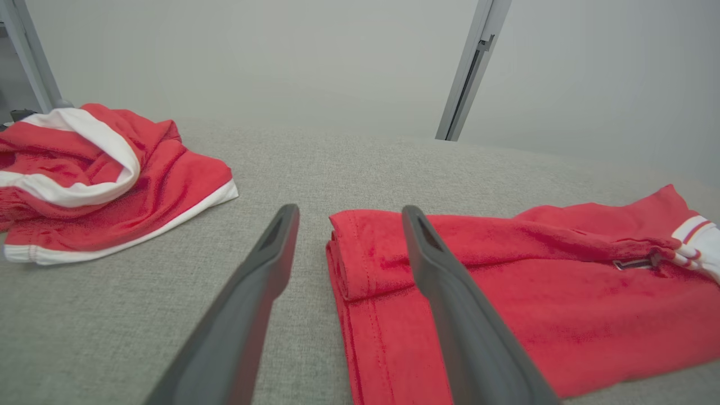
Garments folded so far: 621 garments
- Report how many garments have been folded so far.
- 621 garments
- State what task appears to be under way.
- The gripper appears to be folding clothes.
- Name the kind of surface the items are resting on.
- A grey, fabric-like surface
- camera to the spot at pixel <639, 134> distance pls
No need to be exact.
- 74 centimeters
- How far is the red cloth seen at <535, 292> from me, looking through this camera? No need to be exact.
- 19 centimeters
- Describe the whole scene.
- A red piece of clothing lies folded on a grey, fabric-like surface, with the gripper's two grey fingers in front of it. Another red item with white bands sits in a loose heap on the left. Behind them is a pale, plain backdrop with slanted metal-coloured strips.
